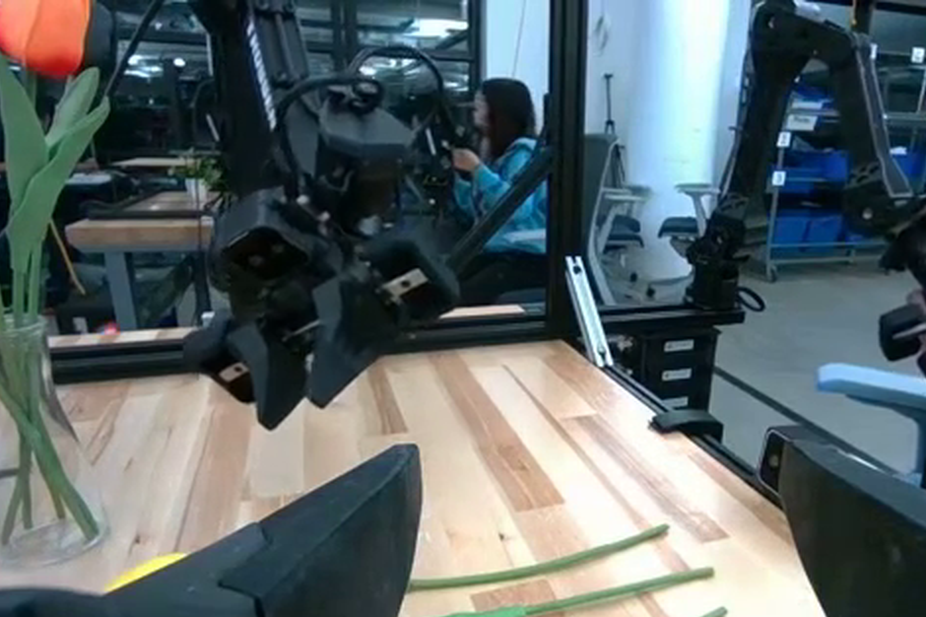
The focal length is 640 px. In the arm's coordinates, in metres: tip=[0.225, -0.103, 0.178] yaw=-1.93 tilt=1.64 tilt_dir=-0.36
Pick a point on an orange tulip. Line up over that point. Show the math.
Orange tulip: at (54, 56)
Spot straight below the gripper: below the picture
Offset right in the picture: about -0.253 m
Offset up in the picture: about 0.233 m
Picture right, in the arm's axes = (cos(yaw), sin(yaw)) = (cos(-1.93), sin(-1.93)) = (-0.352, -0.936)
Picture up, in the arm's axes = (-sin(yaw), cos(yaw)) = (0.936, -0.352)
Move = offset right * picture right + offset up * picture up = -0.253 * (-0.352, -0.936) + 0.233 * (0.936, -0.352) = (0.307, 0.155) m
Target = tip + move = (0.225, -0.103) + (0.307, 0.155) = (0.532, 0.052) m
Length of the move = sqrt(0.307^2 + 0.155^2) = 0.344 m
Lined up before the move (within 0.02 m)? 0.344 >= 0.02, so no
